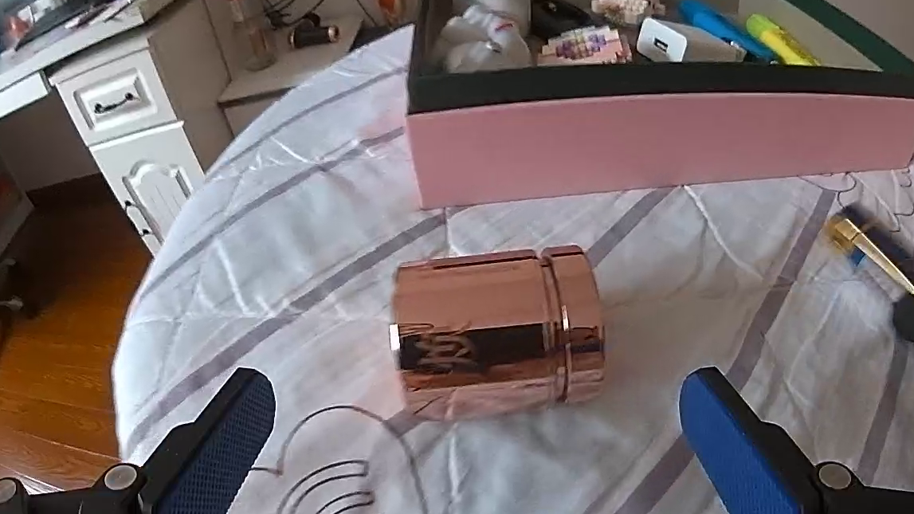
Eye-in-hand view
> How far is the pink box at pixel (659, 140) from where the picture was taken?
18.3 cm
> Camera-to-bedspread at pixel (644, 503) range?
10.7 cm
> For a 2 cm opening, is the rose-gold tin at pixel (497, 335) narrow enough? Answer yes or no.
no
